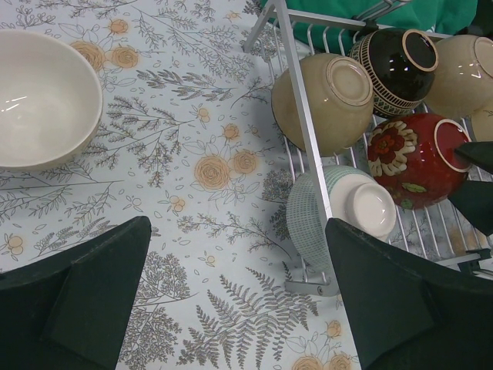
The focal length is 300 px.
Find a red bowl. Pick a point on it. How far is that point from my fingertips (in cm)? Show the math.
Where the fingertips would meet: pixel (237, 224), depth: about 14.9 cm
Red bowl: pixel (413, 161), depth: about 30.6 cm
Forward = object depth - fingertip depth = 30.6 - 14.9 = 15.7 cm
Right of the fingertips: about 17.8 cm
Down from the fingertips: about -4.5 cm
Straight-line distance = sqrt(forward^2 + right^2 + down^2) = sqrt(15.7^2 + 17.8^2 + (-4.5)^2) = 24.2 cm
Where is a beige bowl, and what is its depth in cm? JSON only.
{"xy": [337, 82], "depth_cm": 28.2}
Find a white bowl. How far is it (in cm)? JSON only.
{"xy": [50, 92], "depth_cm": 29.7}
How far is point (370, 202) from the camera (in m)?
0.265
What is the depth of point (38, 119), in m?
0.288
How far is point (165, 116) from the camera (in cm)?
33.0
